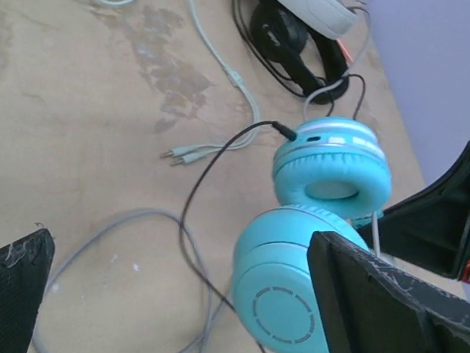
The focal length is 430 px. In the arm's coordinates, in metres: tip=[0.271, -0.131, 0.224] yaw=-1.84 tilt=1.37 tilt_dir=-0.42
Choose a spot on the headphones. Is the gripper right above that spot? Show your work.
Headphones: at (332, 176)
Spot straight below the gripper: (20, 318)
Error right in the image ≈ 0.130 m
Error up in the image ≈ 0.077 m
Image right, in the arm's axes = (cos(yaw), sin(yaw)) = (cos(-1.84), sin(-1.84)) = (-0.266, -0.964)
Image up, in the arm's axes = (-sin(yaw), cos(yaw)) = (0.964, -0.266)
Move = error right × image right + error up × image up = 0.130 × (-0.266, -0.964) + 0.077 × (0.964, -0.266) = (0.040, -0.146) m
New position = tip + move = (0.271, -0.131) + (0.040, -0.146) = (0.311, -0.277) m
Distance to move = √(0.040² + (-0.146)²) = 0.151 m
Lined up (within 0.02 m)? 0.151 ≥ 0.02, so no
